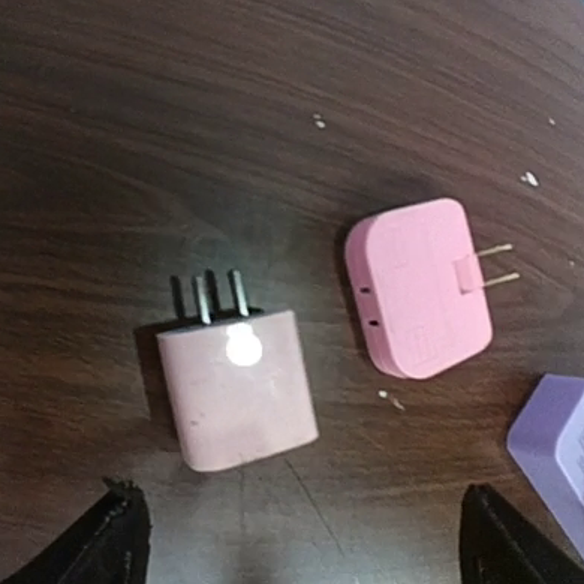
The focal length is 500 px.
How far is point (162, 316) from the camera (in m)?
0.161
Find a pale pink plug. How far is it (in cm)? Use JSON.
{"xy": [238, 391], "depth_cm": 14.1}
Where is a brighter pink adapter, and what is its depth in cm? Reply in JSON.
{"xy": [418, 289], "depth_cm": 18.6}
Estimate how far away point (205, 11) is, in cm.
18.1
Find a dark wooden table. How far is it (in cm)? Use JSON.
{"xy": [32, 102], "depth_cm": 15.0}
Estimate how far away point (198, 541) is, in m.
0.155
